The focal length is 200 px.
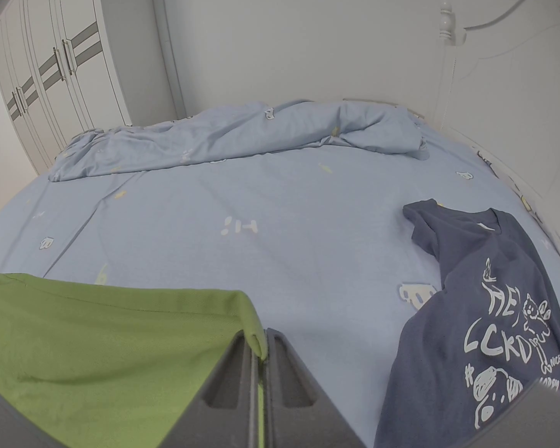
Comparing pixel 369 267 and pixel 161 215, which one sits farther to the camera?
pixel 161 215

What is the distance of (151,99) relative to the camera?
0.98 meters

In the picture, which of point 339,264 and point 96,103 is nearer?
point 339,264

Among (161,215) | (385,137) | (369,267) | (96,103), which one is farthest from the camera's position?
(96,103)

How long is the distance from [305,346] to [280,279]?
7.1cm

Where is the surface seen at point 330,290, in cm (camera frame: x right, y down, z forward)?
(5.1, 6.5, 19.0)

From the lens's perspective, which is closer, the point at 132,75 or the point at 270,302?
the point at 270,302

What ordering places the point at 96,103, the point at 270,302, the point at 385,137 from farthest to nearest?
the point at 96,103, the point at 385,137, the point at 270,302

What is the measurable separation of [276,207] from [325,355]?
20.3 centimetres

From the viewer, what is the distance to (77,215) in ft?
0.97

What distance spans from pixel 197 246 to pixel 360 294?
19.4 centimetres

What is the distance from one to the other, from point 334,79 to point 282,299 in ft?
4.58

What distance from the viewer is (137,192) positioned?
1.140ft

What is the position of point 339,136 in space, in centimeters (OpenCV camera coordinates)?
(16.0, -22.8, 49.9)

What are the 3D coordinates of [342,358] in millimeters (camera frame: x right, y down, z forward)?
(53, 108, 141)

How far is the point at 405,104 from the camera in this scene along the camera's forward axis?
107.2cm

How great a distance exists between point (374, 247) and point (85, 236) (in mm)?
446

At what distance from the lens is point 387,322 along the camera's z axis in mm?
163

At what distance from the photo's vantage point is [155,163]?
43.6 centimetres

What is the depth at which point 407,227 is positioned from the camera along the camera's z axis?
0.843 ft

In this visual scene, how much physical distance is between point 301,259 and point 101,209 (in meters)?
0.40

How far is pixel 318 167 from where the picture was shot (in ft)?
1.28

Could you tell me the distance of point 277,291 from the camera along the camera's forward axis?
0.625 ft
